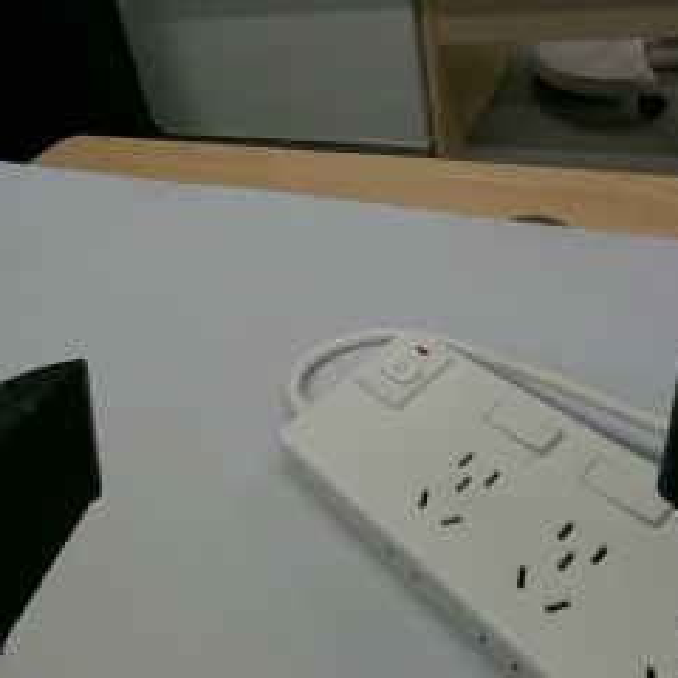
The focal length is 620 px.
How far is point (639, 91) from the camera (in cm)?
156.7
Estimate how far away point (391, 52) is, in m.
1.43
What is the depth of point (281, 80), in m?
1.59
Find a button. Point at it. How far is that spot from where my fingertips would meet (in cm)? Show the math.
Where the fingertips would meet: at (372, 374), depth ≈ 11.2 cm
Button: at (518, 419), depth ≈ 24.6 cm
Forward = object depth - fingertip depth = 24.6 - 11.2 = 13.4 cm
Right of the fingertips ≈ 6.9 cm
Down from the fingertips ≈ 2.6 cm
Straight-line distance = √(forward² + right² + down²) = √(13.4² + 6.9² + 2.6²) = 15.3 cm
